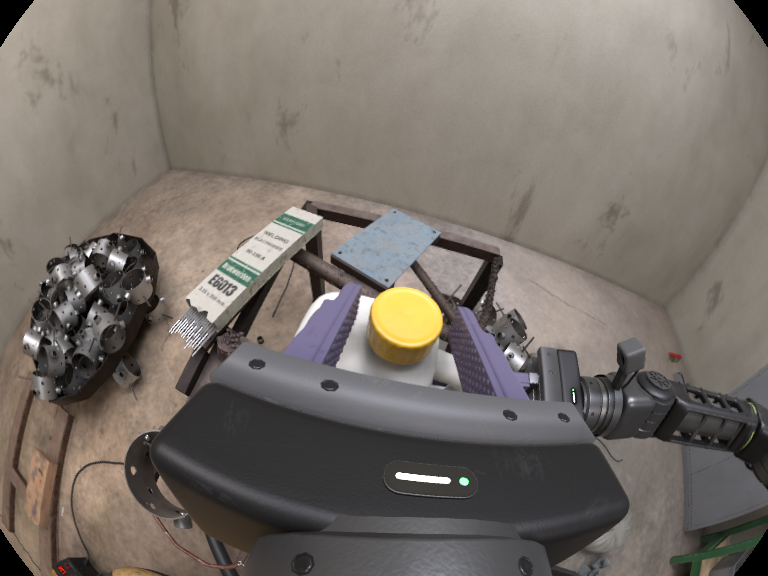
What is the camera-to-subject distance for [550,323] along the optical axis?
1.281m

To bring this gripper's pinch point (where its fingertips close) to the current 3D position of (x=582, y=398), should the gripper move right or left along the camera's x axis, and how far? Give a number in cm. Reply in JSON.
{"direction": "right", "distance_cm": 17.6}

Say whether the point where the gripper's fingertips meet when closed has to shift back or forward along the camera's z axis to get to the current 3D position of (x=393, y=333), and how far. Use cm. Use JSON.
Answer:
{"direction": "back", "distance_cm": 2.7}

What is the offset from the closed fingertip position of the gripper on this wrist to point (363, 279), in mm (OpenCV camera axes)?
(-57, -34, 374)

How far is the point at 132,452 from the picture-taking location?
7.58 inches

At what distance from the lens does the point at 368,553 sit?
2.3 cm

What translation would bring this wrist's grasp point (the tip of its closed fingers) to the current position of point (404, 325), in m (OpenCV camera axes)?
(-0.003, 0.006, -0.022)

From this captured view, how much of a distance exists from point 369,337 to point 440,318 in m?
0.047

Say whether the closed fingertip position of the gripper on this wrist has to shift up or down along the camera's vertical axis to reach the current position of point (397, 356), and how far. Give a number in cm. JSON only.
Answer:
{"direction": "down", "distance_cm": 2.5}

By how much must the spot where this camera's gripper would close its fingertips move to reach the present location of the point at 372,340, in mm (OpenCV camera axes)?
(-22, 16, -17)

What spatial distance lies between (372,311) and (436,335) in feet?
0.136

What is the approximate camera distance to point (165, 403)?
0.742m

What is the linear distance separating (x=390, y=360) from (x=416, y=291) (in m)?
0.049

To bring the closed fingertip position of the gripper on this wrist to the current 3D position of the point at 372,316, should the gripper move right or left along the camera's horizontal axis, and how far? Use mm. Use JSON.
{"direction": "left", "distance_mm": 22}

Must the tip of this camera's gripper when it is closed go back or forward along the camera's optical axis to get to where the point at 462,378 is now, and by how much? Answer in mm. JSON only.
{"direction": "back", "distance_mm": 52}

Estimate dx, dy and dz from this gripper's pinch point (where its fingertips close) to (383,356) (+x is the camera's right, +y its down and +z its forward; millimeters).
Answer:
(-15, 27, -16)

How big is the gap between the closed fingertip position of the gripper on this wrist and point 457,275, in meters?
1.286

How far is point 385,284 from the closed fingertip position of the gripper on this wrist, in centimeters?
35.4

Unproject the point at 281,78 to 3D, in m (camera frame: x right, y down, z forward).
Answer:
(-0.622, -1.272, 1.234)

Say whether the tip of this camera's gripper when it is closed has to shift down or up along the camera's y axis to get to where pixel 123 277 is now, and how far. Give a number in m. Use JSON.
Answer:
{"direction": "up", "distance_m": 0.057}
